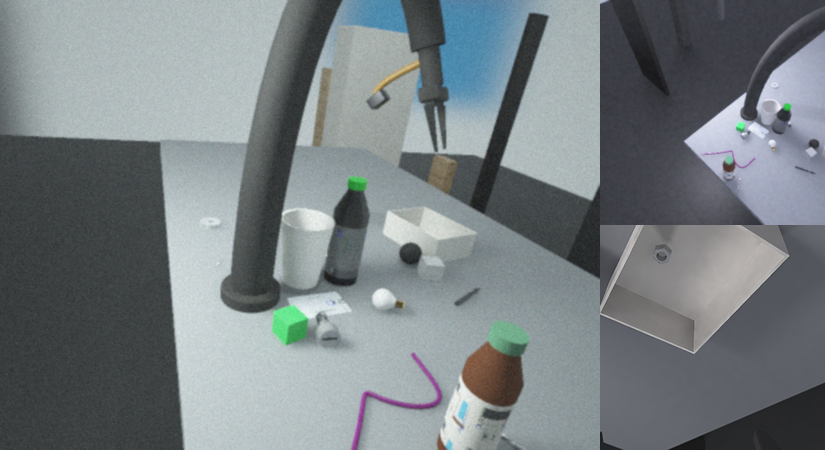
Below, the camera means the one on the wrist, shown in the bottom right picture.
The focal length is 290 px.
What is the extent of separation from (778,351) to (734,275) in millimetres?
144

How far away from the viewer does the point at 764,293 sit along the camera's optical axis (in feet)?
1.090

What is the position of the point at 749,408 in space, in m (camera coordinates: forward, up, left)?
(0.513, -0.123, -0.064)

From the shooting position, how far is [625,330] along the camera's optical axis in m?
0.369

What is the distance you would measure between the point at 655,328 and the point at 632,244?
10.5 cm

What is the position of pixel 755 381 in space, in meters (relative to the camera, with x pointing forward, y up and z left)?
(0.455, -0.068, -0.065)

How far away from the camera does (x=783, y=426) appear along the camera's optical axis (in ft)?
7.664

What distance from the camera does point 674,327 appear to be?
32.6 centimetres

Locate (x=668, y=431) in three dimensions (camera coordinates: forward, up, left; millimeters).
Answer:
(579, -190, 89)

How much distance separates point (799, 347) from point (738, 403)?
158 mm

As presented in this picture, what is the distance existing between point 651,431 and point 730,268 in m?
0.407

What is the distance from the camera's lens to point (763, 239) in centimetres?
22.7

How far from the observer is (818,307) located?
0.349 meters

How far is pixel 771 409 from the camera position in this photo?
2.156 m

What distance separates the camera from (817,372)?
1.443ft

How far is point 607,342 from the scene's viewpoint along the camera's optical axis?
15.17 inches
